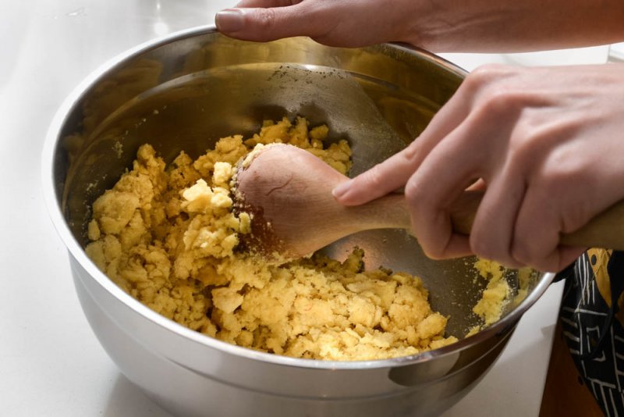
What's the end-to-end length of the semolina dough seen at x=242, y=286? In centimetres, please. 22.7 cm
30 cm of clearance, enough for the bowl rim? Yes or no? Yes
Give an estimate of the distance between the semolina dough seen at x=242, y=286 and the bowl rim seen at x=193, y=333. In centimetres, please. 14.5 cm
